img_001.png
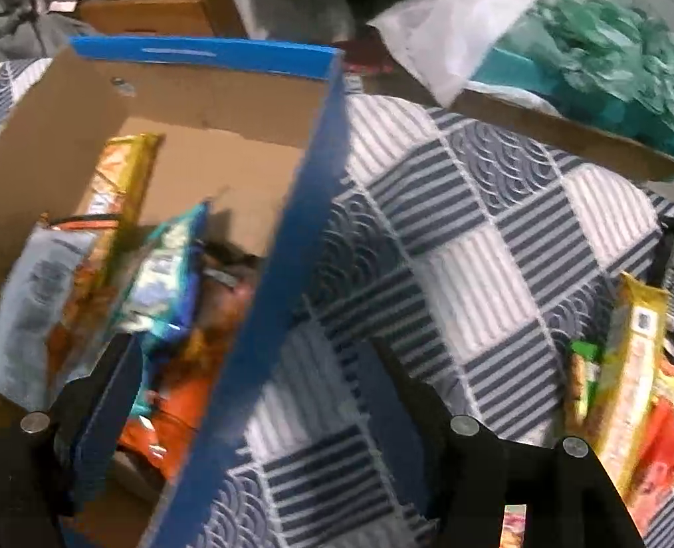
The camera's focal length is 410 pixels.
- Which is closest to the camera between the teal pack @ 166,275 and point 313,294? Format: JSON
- {"result": "teal pack @ 166,275"}
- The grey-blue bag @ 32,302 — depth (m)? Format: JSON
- {"result_m": 0.20}
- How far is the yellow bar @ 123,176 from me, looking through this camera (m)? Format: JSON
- {"result_m": 0.28}
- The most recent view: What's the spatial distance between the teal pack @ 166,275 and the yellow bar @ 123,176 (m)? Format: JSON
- {"result_m": 0.11}
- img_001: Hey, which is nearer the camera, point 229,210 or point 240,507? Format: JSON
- {"result": "point 240,507"}
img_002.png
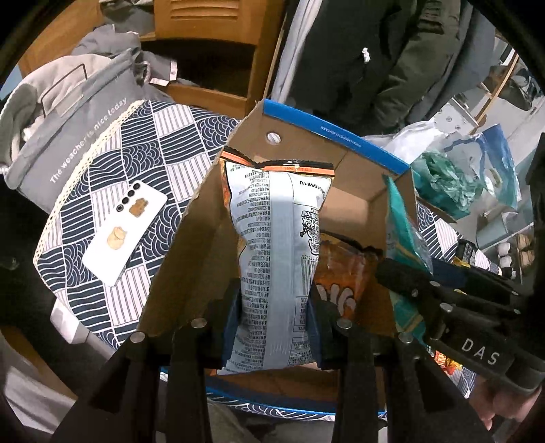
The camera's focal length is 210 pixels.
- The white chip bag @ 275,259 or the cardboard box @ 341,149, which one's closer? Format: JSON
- {"result": "white chip bag"}
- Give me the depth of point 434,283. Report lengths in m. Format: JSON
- {"result_m": 0.09}
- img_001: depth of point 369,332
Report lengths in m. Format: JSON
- {"result_m": 0.26}
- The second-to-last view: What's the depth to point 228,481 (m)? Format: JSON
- {"result_m": 0.24}
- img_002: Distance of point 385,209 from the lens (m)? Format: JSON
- {"result_m": 0.28}
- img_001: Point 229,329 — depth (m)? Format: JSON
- {"result_m": 0.22}
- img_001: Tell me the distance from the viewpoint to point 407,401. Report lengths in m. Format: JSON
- {"result_m": 0.09}
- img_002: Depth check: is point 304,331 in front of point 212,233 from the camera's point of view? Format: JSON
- {"result": true}
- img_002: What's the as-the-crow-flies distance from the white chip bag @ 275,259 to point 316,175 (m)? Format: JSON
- {"result_m": 0.07}
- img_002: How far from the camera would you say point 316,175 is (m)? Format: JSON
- {"result_m": 0.14}
